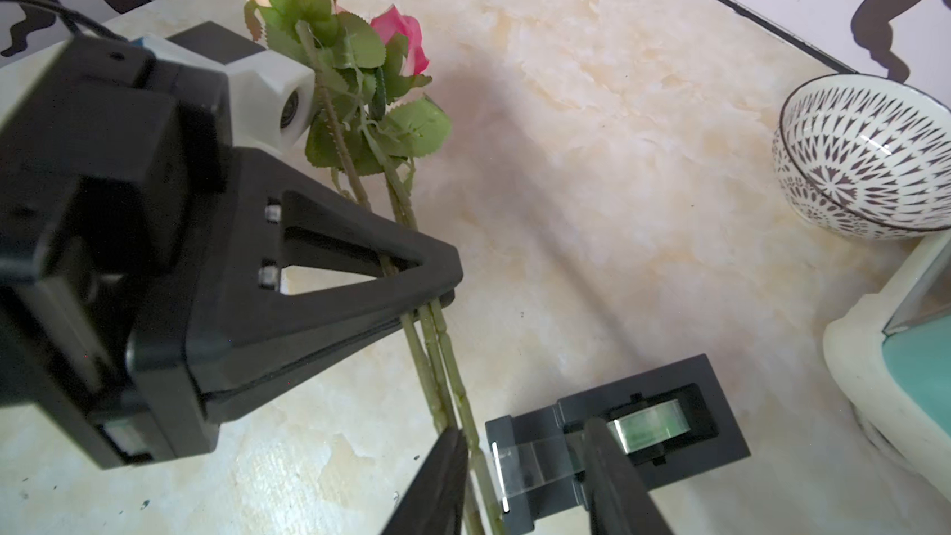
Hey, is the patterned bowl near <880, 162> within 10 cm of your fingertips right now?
no
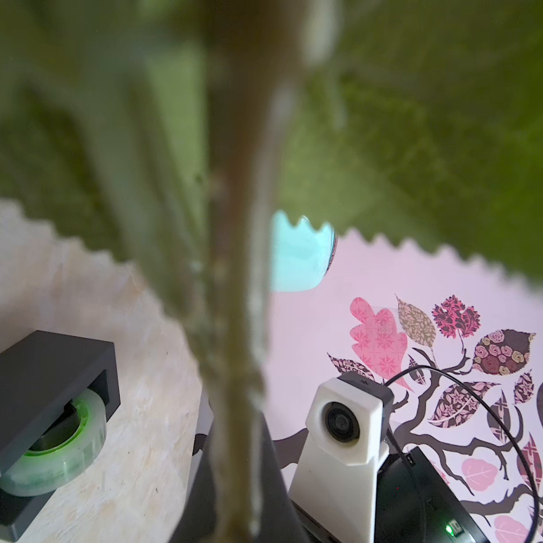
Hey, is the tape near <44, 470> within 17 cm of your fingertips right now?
yes
